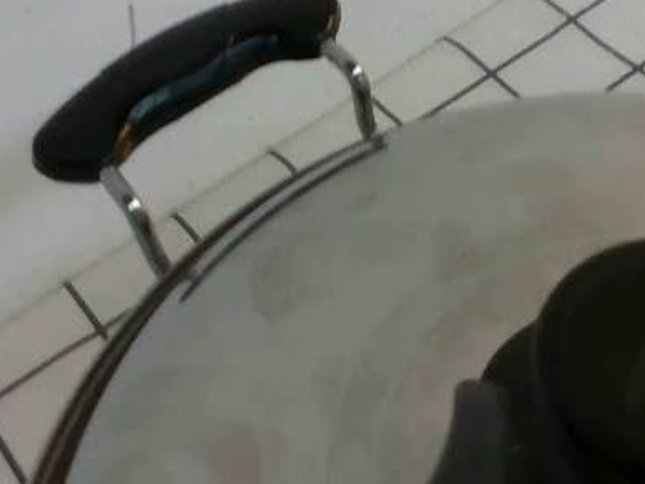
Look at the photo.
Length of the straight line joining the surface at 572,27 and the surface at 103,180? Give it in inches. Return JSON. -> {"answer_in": 11.9}
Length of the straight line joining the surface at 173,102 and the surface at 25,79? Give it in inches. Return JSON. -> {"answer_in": 5.1}
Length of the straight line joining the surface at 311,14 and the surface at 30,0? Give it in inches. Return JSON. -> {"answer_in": 4.9}
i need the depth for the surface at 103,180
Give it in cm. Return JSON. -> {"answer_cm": 24.7}
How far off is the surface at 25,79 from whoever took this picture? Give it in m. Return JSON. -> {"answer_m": 0.367}
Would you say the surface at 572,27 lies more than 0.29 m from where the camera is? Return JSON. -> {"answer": true}
